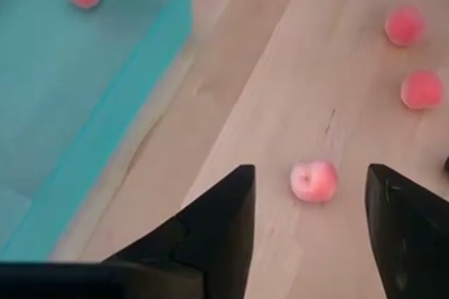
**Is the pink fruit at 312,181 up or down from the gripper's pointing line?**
down

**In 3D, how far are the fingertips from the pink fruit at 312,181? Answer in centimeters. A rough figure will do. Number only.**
19

